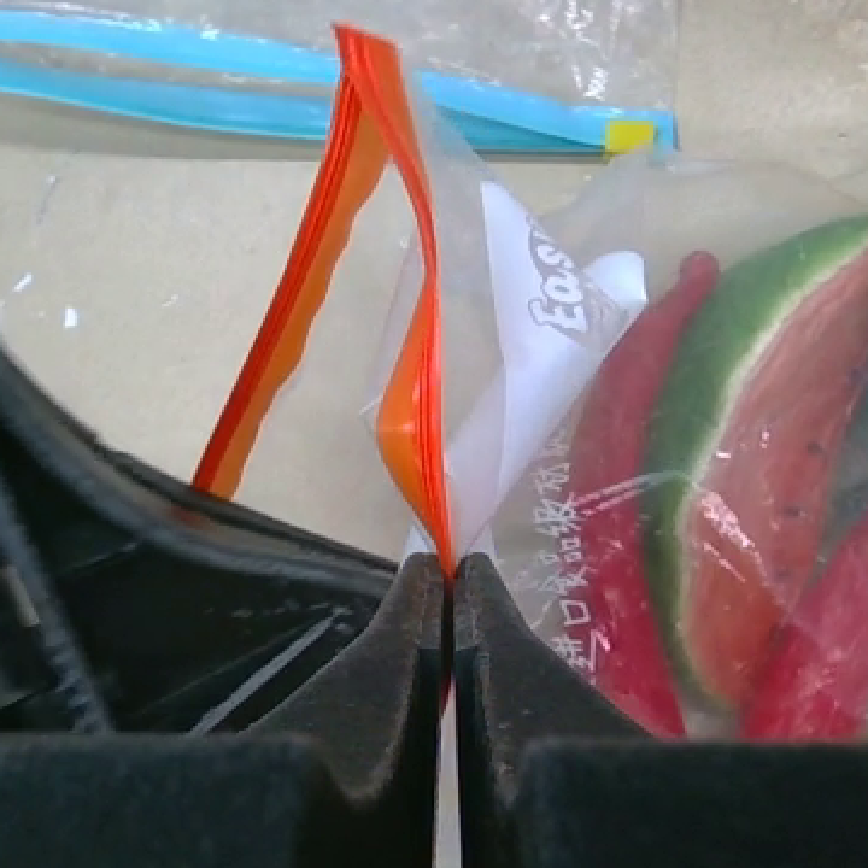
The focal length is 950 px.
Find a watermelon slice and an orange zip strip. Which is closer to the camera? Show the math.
Watermelon slice: pixel (765, 379), depth ≈ 23.5 cm
Orange zip strip: pixel (309, 264), depth ≈ 16.8 cm
Comparison: 16.8 < 23.5
Closer to the camera: orange zip strip
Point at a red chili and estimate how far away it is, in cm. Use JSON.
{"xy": [630, 673], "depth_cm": 23.1}
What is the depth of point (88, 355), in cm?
31.9
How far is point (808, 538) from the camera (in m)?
0.241
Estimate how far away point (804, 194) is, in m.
0.276
